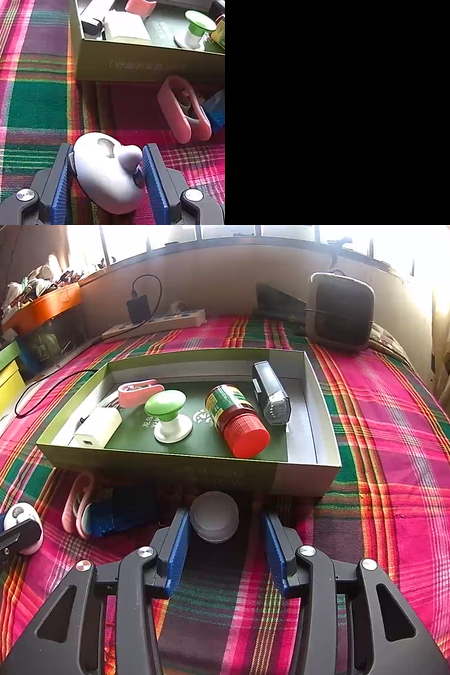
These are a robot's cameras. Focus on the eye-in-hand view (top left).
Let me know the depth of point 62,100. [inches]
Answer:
6.0 inches
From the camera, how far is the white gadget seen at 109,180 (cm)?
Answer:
10.2 centimeters
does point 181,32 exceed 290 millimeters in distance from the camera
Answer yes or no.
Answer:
no
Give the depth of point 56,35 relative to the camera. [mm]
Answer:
186 millimeters
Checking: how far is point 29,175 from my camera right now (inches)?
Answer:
4.7 inches
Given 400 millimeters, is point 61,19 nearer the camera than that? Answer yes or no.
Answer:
yes
